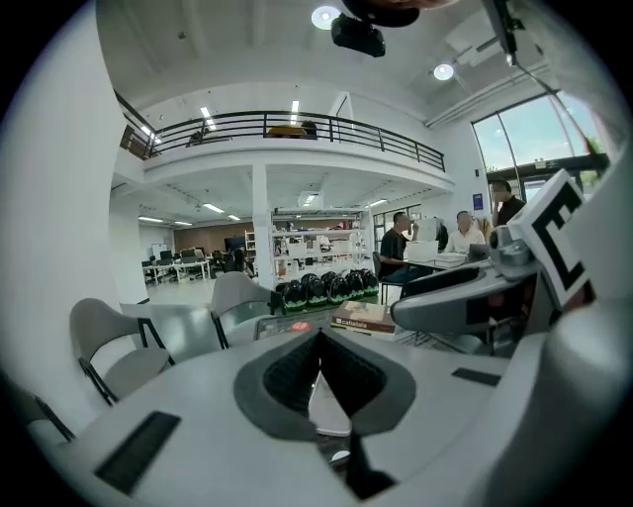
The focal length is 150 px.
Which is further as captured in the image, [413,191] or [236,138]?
[413,191]

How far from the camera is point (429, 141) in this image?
348.9cm

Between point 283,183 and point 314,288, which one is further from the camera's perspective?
point 283,183

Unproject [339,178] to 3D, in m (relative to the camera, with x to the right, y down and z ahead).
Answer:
(0.595, -1.854, 3.473)

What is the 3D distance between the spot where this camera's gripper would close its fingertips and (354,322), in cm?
44.7

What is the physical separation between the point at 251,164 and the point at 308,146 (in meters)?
1.042

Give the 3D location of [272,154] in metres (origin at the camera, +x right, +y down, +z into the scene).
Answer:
(-0.761, -1.718, 2.285)

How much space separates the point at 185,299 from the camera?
2.949m

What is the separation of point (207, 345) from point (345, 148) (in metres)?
3.863

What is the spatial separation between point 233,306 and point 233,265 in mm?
2045

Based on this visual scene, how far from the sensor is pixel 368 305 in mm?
607

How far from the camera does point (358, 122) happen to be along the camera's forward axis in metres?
2.727

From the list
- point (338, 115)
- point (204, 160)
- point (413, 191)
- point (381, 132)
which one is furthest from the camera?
point (413, 191)

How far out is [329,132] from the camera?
8.645 feet

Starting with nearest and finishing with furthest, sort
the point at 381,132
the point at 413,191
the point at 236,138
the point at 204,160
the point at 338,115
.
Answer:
the point at 204,160 → the point at 236,138 → the point at 381,132 → the point at 338,115 → the point at 413,191

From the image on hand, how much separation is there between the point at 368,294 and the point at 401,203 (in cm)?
485.1

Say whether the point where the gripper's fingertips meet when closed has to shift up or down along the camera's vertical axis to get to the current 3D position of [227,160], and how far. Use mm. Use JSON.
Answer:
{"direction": "up", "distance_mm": 1659}

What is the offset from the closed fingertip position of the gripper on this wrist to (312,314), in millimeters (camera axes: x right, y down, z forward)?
(-26, 241, 570)

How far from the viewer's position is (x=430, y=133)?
11.407 ft

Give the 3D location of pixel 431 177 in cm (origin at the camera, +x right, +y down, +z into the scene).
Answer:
(304.4, -197.7, 309.1)

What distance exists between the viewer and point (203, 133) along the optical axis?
6.984ft

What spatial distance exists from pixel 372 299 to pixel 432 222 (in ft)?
11.528

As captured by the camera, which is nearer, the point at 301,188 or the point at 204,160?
the point at 204,160

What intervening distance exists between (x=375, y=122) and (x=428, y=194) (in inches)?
114.58

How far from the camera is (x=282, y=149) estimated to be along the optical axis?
2.275 metres

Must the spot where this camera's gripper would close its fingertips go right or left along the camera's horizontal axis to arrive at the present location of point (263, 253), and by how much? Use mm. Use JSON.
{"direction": "left", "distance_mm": 896}

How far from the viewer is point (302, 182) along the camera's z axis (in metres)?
3.926
